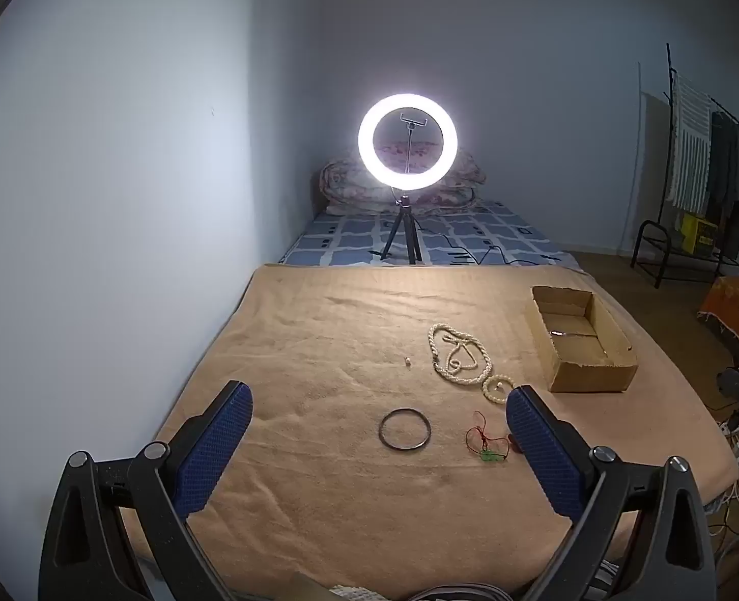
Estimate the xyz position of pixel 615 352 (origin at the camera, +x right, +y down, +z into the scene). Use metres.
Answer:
(0.465, 0.100, 0.455)

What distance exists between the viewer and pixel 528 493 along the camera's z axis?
29.1 cm

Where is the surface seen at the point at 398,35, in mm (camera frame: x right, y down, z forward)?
(154, -1506, 1312)

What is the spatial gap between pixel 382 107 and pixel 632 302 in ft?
5.289

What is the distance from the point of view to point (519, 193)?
176.6 centimetres

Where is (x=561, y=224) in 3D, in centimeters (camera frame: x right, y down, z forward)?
(133.2, -52.8, 184.1)

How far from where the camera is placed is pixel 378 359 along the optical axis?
0.527 metres

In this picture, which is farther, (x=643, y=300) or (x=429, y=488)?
(x=643, y=300)

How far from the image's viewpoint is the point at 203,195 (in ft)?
1.720

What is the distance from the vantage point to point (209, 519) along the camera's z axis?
0.268 m

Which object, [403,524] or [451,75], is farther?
[451,75]

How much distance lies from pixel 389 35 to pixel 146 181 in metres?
1.695

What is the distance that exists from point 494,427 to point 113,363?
52.8 cm

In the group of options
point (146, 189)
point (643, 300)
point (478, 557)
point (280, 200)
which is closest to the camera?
point (478, 557)

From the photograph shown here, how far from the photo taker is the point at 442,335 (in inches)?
22.84

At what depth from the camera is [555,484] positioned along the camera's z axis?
0.223 ft

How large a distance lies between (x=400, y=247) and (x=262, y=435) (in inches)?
29.31

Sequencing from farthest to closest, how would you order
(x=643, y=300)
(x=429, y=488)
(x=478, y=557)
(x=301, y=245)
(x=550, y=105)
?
(x=550, y=105) → (x=643, y=300) → (x=301, y=245) → (x=429, y=488) → (x=478, y=557)

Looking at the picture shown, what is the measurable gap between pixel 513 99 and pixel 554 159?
0.474 meters

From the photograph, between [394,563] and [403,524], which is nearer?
[394,563]

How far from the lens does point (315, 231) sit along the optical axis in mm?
1223

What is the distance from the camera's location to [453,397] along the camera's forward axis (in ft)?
1.456

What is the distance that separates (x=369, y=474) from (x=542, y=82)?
7.051ft
